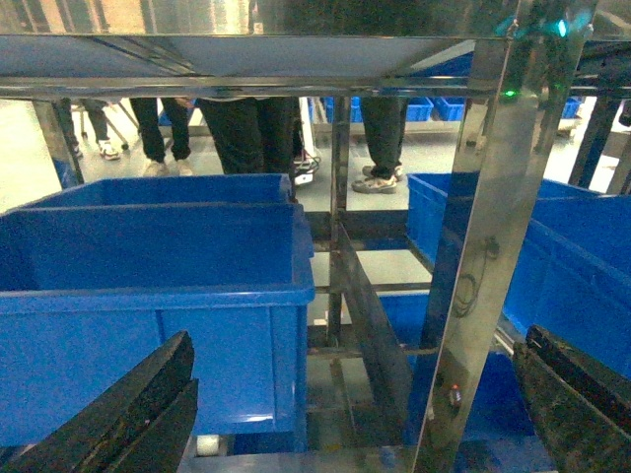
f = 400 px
Which of these is closer to the viewer: pixel (556,357) or pixel (61,369)? Answer in JSON. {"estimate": "pixel (556,357)"}
How far from the camera would you say pixel (573,54) is (inches)? Answer in JSON. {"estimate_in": 7.5}
Find out if pixel (58,156) is farther than 20 inches from the camera
Answer in JSON. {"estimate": true}
Can you tell how far pixel (579,288) is from the camera (inches)? Answer in JSON. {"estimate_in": 17.5}
Distance from camera to pixel (462,30): does it exceed 16 inches? Answer in JSON. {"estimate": false}
depth of pixel (211,62)
(in inches) Answer in JSON. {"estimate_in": 13.0}
